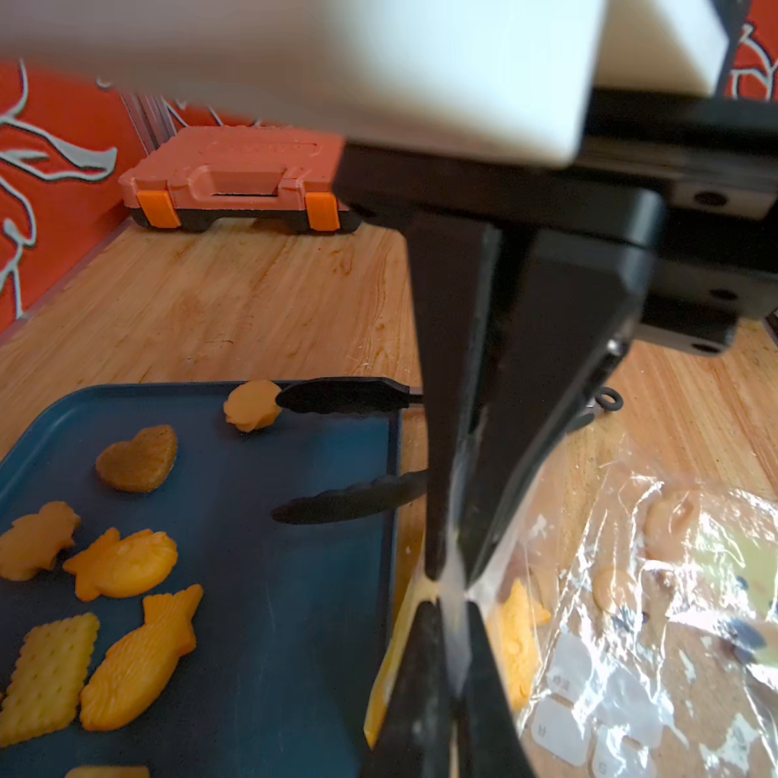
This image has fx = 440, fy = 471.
For the fingers to point straight at the dark blue tray seen at (259, 708), how much horizontal and vertical travel is needed (millimetres)? Use signs: + is left and down.
(+96, +144)

Along the approach direction, how far must the gripper still advance to reach the dark blue tray seen at (259, 708) (millimetres)?
59

